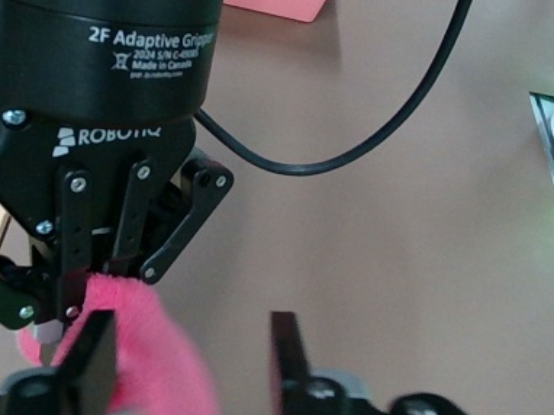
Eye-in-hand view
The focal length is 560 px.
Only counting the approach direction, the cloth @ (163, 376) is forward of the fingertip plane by 4 cm.
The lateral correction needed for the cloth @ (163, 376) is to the left.
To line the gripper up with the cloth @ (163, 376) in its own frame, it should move 1 cm to the left and 3 cm down.
